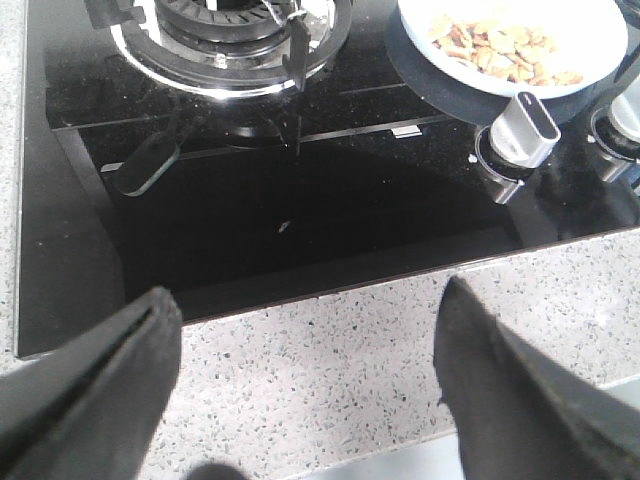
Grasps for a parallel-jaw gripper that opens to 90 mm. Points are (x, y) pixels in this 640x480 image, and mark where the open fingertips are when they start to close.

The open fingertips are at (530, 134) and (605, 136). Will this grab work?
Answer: No

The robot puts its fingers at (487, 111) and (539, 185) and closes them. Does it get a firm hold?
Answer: Yes

